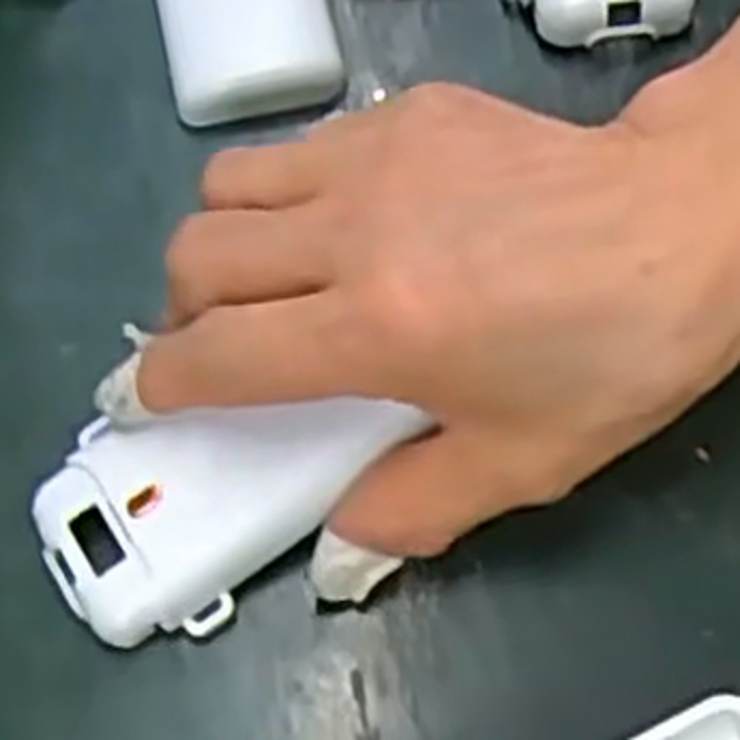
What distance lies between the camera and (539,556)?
0.33 m

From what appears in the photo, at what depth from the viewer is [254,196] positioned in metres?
0.31

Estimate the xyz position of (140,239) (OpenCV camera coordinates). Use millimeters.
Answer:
(-56, -32, 357)

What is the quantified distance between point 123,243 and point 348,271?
0.324 ft

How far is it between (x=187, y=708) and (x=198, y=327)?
0.266ft

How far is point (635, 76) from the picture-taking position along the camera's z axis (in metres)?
0.38

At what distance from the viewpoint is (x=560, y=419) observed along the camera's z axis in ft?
0.93

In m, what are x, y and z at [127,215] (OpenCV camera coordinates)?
(-0.060, -0.038, 0.360)

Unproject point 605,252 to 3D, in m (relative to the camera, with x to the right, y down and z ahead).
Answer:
(0.043, -0.022, 0.276)

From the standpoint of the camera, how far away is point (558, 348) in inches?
10.86

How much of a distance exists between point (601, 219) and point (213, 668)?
4.91 inches

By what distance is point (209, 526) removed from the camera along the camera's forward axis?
0.31 m

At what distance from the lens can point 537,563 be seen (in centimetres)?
32.9

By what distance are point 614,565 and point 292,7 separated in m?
0.16

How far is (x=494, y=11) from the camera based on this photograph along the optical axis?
1.259 ft

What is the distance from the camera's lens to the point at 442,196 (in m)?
0.28
